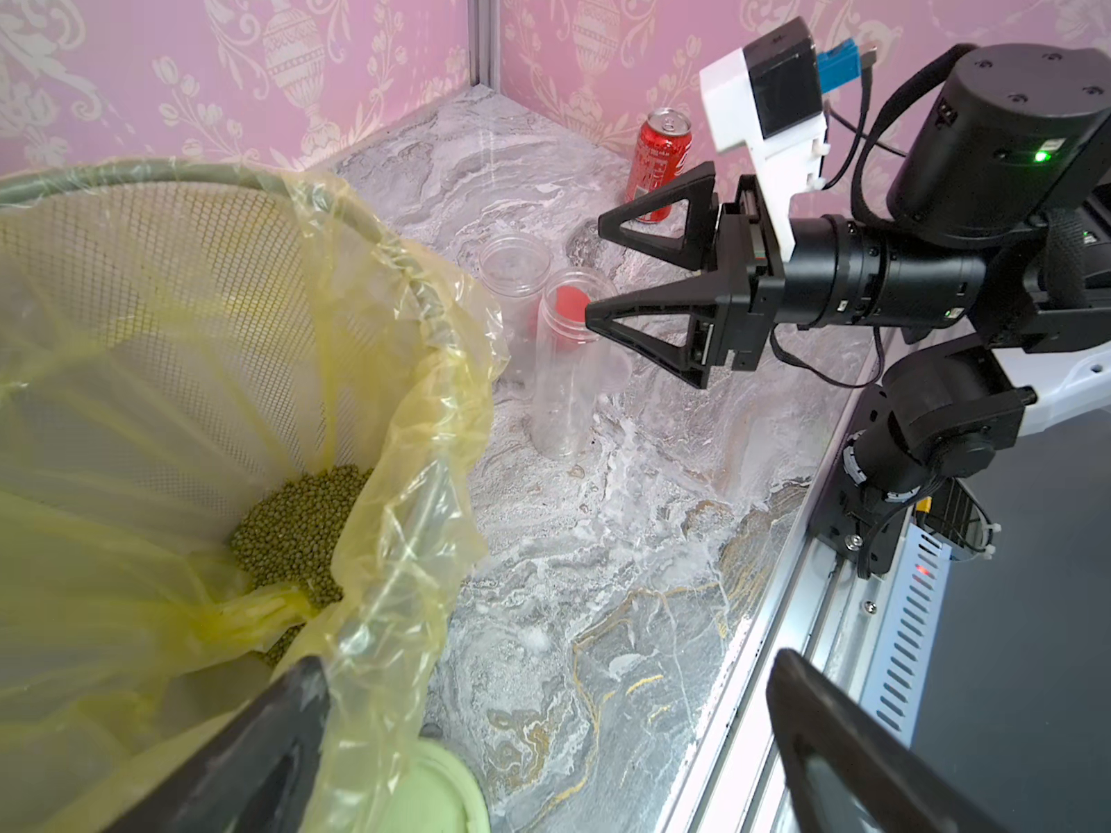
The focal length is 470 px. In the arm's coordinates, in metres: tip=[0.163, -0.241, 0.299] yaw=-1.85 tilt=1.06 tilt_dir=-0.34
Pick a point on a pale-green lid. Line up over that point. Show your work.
Pale-green lid: pixel (448, 795)
Going straight down, the gripper lands at: (508, 723)
Error right in the picture ≈ -0.029 m
Error up in the picture ≈ -0.029 m
Picture right, in the arm's axes = (cos(yaw), sin(yaw)) = (cos(-1.85), sin(-1.85)) = (-0.276, -0.961)
Picture up, in the arm's axes = (-sin(yaw), cos(yaw)) = (0.961, -0.276)
Move = error right * picture right + error up * picture up = -0.029 * (-0.276, -0.961) + (-0.029) * (0.961, -0.276) = (-0.020, 0.036) m
Goal = tip + move = (0.163, -0.241) + (-0.020, 0.036) = (0.143, -0.205) m
Distance to move = sqrt((-0.020)^2 + 0.036^2) = 0.041 m
Already lined up (within 0.02 m)? 0.041 >= 0.02, so no
